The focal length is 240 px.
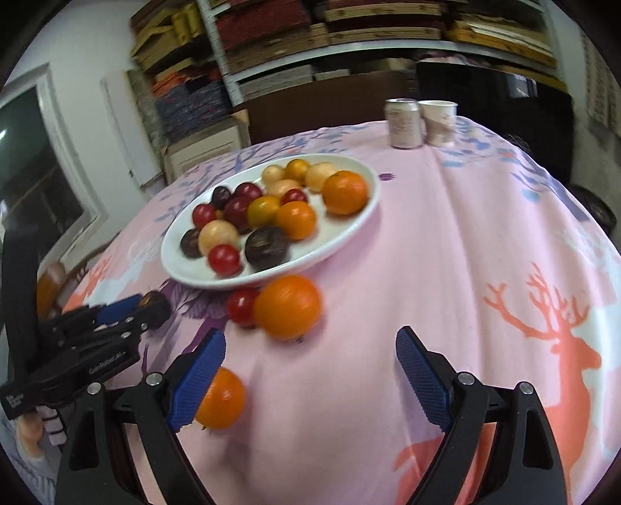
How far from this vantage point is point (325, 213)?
9.85 inches

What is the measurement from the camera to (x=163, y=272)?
267 millimetres

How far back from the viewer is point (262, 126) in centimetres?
106.4

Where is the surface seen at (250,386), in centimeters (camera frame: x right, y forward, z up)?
(-4.1, 14.1, -8.0)

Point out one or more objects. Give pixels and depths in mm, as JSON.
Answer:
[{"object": "small orange", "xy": [221, 398], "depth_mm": 109}]

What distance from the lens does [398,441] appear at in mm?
92

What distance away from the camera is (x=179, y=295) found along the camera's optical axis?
22.5 cm

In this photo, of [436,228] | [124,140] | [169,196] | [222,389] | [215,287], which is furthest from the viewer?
[124,140]

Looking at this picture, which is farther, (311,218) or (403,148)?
(403,148)

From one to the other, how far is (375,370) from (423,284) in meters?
0.073

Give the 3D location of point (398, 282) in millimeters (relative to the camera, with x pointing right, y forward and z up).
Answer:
(64, 171, -13)

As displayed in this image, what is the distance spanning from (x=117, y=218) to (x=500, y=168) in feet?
5.205

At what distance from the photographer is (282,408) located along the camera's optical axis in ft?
0.412

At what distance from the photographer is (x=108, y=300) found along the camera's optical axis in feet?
0.820

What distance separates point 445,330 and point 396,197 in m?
0.175

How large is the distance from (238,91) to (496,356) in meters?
1.425

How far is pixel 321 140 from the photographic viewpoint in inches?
19.05

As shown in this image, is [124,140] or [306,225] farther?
[124,140]
